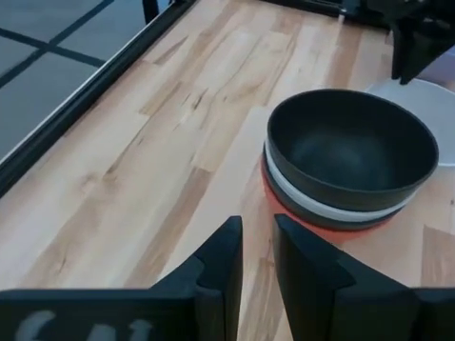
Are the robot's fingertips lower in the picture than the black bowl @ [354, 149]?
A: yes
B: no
A
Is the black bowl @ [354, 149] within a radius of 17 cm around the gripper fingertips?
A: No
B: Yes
A
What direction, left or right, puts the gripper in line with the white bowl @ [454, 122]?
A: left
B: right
B
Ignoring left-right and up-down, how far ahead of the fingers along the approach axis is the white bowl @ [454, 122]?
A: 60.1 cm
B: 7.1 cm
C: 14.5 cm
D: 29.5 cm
D
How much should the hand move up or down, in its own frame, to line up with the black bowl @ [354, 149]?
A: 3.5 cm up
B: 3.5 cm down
B
